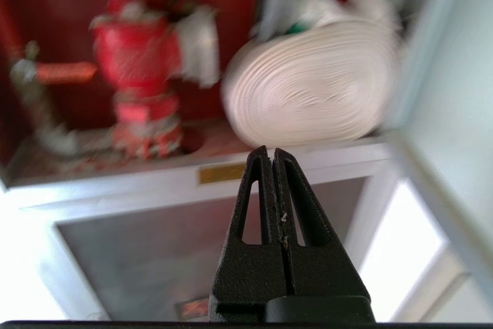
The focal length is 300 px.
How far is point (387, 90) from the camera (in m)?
0.49
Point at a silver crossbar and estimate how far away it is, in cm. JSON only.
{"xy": [158, 183], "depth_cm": 46.5}
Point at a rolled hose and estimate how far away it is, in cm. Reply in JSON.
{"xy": [312, 86], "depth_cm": 47.3}
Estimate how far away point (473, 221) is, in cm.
37.1
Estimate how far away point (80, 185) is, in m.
0.44
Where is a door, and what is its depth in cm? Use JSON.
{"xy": [478, 91], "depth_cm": 35.3}
